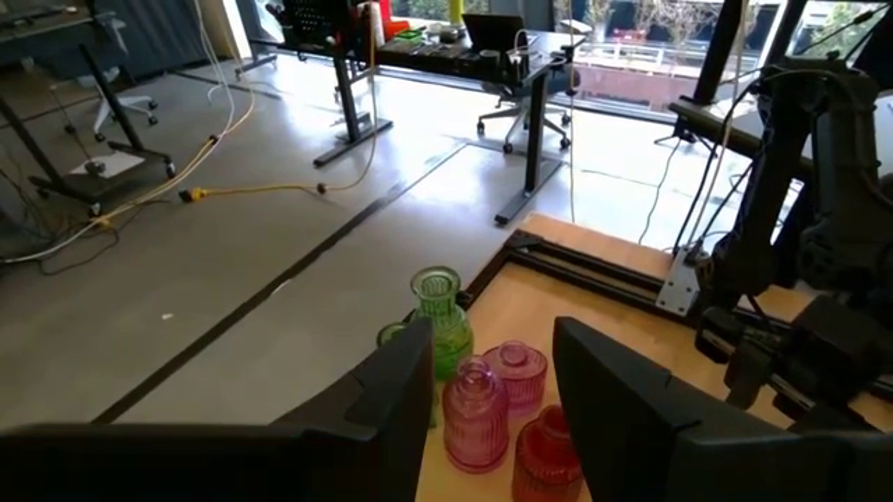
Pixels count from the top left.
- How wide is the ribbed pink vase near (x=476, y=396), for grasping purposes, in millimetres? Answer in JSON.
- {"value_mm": 56}
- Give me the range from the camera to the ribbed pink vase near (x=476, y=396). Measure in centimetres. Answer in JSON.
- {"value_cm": 38.4}
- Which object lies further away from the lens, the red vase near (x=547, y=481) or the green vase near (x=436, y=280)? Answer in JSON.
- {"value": "green vase"}
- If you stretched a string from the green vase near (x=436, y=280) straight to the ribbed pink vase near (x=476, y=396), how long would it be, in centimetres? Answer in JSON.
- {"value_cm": 12.1}
